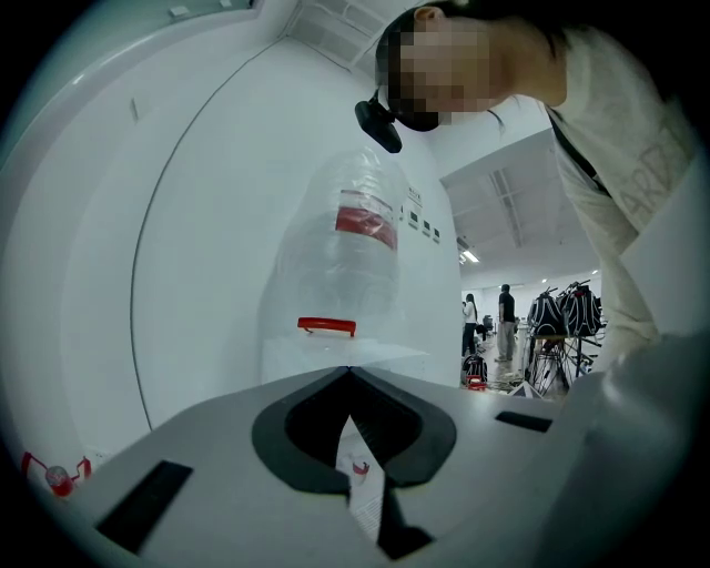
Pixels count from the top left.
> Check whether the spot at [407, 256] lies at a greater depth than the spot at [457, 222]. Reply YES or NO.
NO.
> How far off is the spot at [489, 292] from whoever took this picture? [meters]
5.62m.
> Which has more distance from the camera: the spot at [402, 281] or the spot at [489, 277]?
The spot at [489, 277].
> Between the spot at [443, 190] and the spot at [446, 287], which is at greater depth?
The spot at [443, 190].
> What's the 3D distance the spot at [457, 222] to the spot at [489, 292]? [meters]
3.69m.
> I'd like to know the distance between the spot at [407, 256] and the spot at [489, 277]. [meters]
6.79m.
